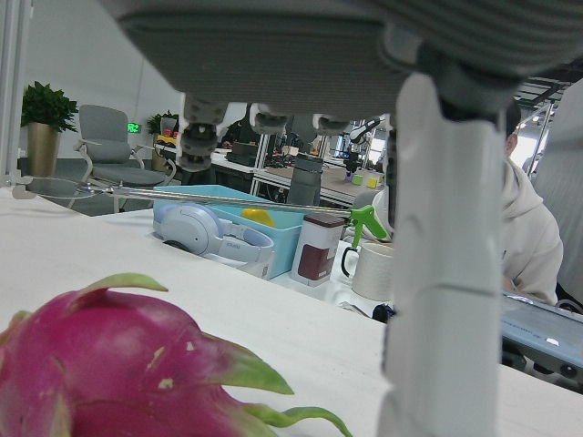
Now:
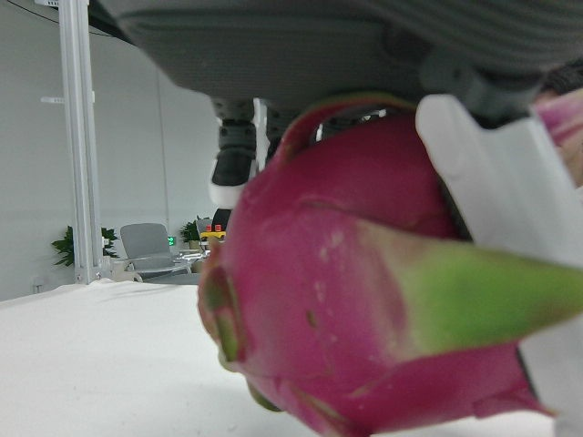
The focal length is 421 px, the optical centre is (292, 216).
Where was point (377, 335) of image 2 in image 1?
out of view
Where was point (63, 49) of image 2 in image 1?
out of view
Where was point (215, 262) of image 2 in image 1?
moved
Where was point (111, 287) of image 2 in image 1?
[16, 198]
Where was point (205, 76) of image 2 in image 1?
on the gripper
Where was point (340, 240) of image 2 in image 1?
out of view
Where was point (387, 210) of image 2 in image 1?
out of view
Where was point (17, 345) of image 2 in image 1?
out of view
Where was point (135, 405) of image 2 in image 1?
out of view
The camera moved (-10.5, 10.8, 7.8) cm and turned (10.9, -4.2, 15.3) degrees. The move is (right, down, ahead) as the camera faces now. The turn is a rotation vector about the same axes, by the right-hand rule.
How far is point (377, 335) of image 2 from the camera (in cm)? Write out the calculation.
In image 1: out of view, so can't triangulate
Depth by eye ≈ 8.1 cm
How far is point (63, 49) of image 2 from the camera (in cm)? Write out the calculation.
In image 1: out of view, so can't triangulate
Depth by eye ≈ 63.0 cm
